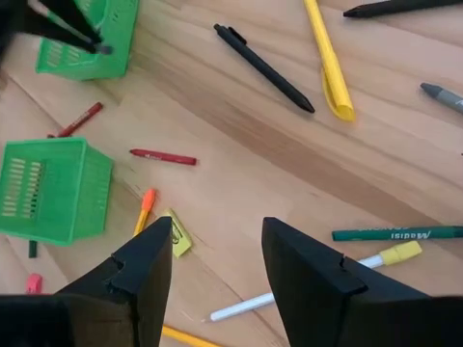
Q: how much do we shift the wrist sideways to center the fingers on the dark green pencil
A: right 6.0 inches
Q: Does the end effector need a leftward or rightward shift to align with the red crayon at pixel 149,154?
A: left
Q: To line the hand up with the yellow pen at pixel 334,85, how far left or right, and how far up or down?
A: right 4.2 inches, up 1.4 inches
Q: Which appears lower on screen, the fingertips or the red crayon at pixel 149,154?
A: the fingertips
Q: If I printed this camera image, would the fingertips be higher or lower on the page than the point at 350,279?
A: higher
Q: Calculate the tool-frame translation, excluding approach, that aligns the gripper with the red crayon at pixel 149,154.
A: left 2.2 inches, down 1.7 inches
